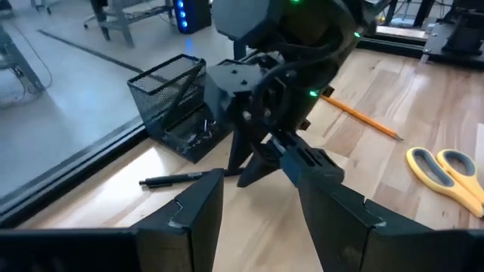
the black pen at (178,179) left-right relation to gripper: left
the black pen at (178,179) forward distance from tips along the tool axis: 18.0cm
